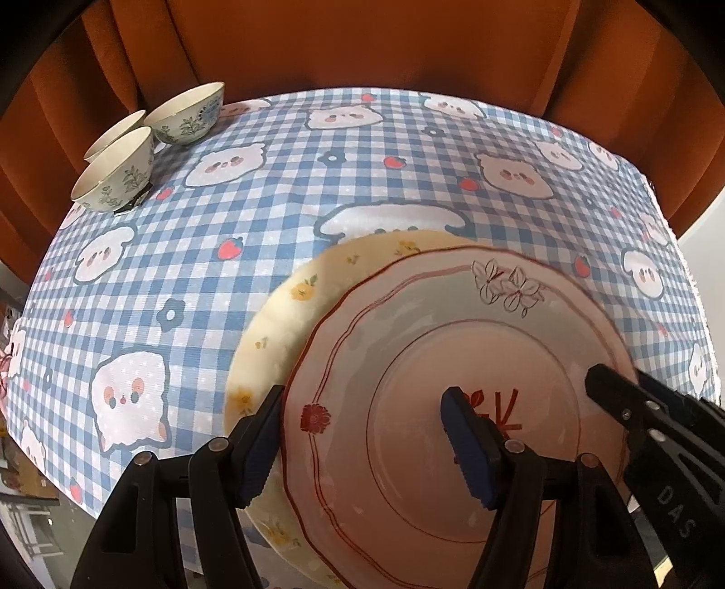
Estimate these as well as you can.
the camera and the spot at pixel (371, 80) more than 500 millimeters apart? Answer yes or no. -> No.
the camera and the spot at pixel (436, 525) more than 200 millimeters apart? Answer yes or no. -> No.
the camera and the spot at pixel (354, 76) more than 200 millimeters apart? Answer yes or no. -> Yes.
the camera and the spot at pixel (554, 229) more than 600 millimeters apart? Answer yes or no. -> No.
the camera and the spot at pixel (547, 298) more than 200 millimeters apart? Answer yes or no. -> No.
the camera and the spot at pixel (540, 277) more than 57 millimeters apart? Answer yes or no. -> Yes.
